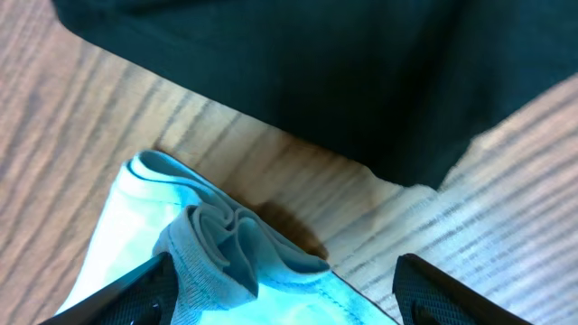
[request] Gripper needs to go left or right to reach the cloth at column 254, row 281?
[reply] left
